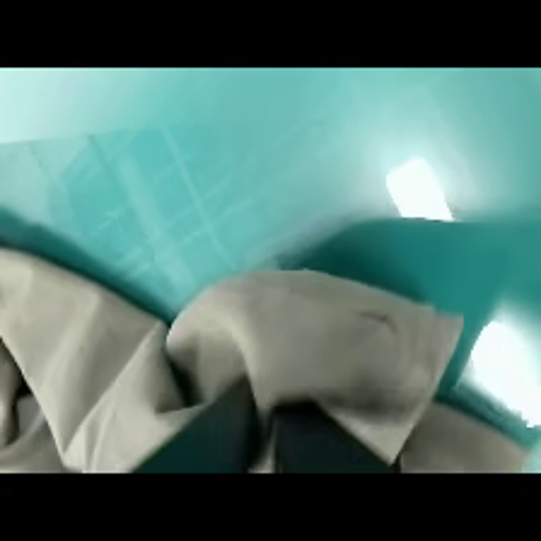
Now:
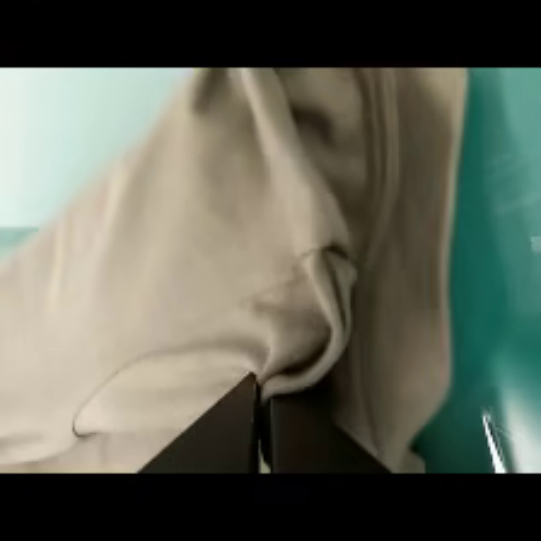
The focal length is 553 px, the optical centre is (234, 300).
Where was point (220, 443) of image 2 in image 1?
on the gripper
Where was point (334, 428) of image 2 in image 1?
on the gripper
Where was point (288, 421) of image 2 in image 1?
on the gripper
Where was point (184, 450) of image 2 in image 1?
on the gripper
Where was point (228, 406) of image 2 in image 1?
on the gripper
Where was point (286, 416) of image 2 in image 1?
on the gripper
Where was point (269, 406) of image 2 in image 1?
on the gripper
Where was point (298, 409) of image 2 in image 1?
on the gripper
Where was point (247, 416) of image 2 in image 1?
on the gripper
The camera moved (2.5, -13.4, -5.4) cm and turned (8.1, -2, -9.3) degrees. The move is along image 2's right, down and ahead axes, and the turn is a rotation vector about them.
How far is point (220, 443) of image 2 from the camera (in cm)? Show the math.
In image 1: it moves with the camera, so can't triangulate
Estimated depth: about 11.5 cm
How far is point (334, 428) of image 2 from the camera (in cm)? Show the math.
In image 1: it moves with the camera, so can't triangulate
Estimated depth: about 12.2 cm
